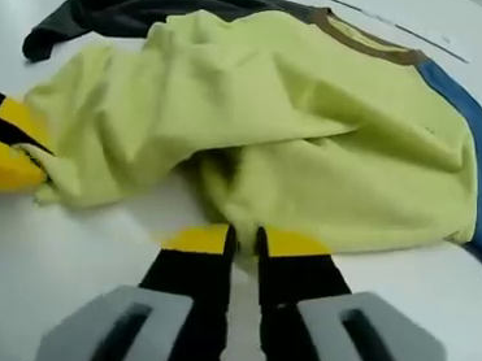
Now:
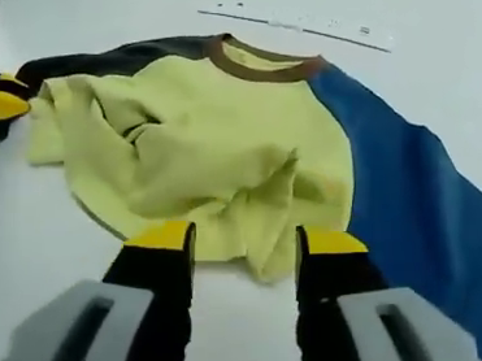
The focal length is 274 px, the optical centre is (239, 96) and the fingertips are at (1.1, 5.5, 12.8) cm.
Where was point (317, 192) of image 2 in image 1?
[446, 164]
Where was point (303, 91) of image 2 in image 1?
[414, 75]
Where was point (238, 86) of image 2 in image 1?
[355, 56]
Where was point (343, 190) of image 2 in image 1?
[469, 166]
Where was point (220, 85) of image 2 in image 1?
[337, 50]
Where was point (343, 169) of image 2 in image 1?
[468, 149]
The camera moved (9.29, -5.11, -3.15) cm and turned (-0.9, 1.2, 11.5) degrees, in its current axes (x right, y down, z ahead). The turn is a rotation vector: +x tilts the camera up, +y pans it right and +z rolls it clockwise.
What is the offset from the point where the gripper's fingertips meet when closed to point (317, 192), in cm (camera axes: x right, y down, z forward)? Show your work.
In image 1: (446, 164)
Lens distortion: too large to triangulate
Depth ≈ 17.0 cm
Right of the camera ≈ 5.2 cm
Down from the camera ≈ 6.4 cm
Offset = (right, down, depth) - fingertips = (5.2, 6.4, 17.0) - (1.1, 5.5, 12.8) = (4.1, 0.9, 4.2) cm
Would closing now pinch that exact spot? no
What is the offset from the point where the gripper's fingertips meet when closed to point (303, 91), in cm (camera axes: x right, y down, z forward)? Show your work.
In image 1: (414, 75)
Lens distortion: too large to triangulate
Depth ≈ 25.3 cm
Right of the camera = (x - centre x) × depth / focal length = (303 - 239) × 25.3 / 274 = 5.9 cm
Down from the camera = (y - centre y) × depth / focal length = (91 - 96) × 25.3 / 274 = -0.5 cm
Offset = (right, down, depth) - fingertips = (5.9, -0.5, 25.3) - (1.1, 5.5, 12.8) = (4.8, -6.0, 12.5) cm
Would closing now pinch that exact spot? no
